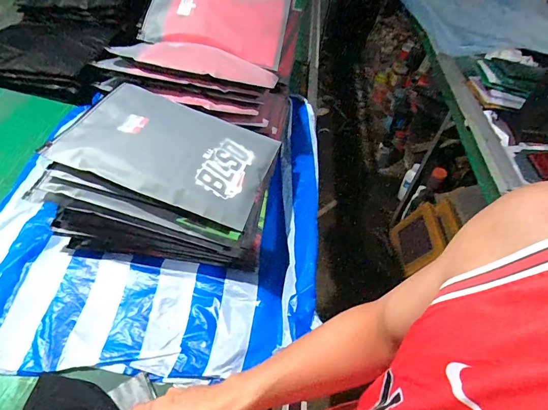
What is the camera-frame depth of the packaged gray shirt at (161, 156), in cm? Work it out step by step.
Edges: (40, 150), (244, 227)
Real size across the line of sight ≈ 39.0 cm
Apparent size = √((244 - 40)² + (227 - 150)²) = 218 px
Focal length ≈ 370 px
Distance = focal length · real size / apparent size = 370 · 39.0 / 218 = 66.2 cm
